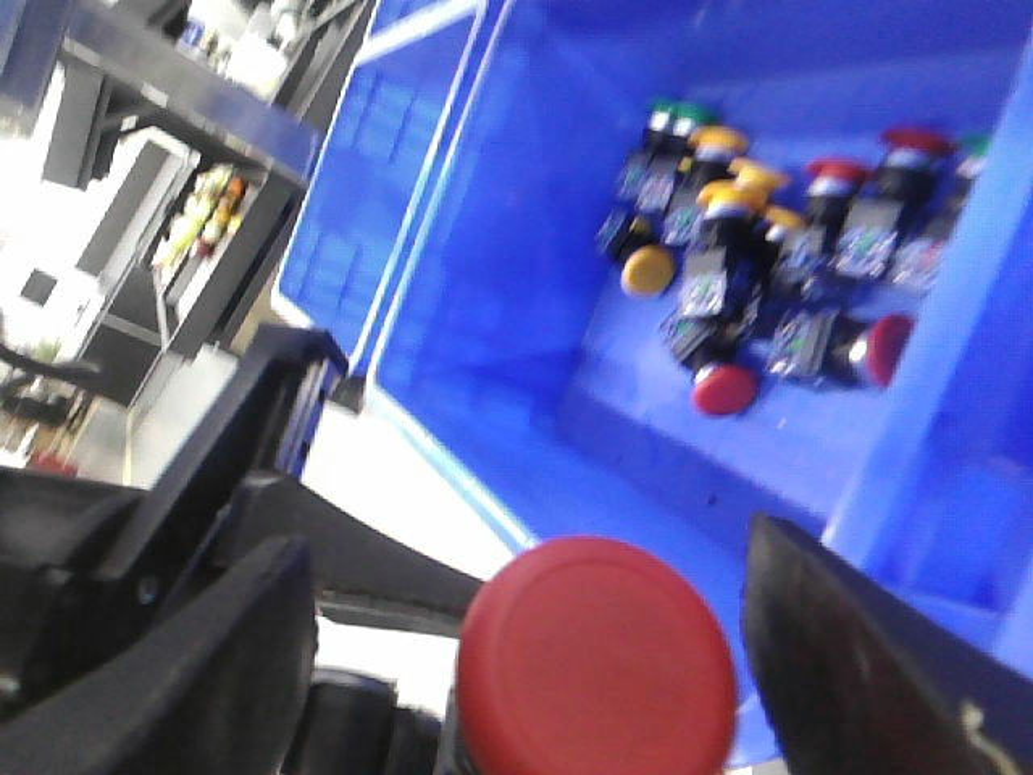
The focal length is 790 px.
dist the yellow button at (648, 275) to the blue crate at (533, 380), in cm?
13 cm.
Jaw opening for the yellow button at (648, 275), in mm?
37 mm.
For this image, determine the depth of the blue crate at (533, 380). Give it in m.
0.63 m.
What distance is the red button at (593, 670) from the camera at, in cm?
10 cm.
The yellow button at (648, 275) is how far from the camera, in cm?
56 cm.
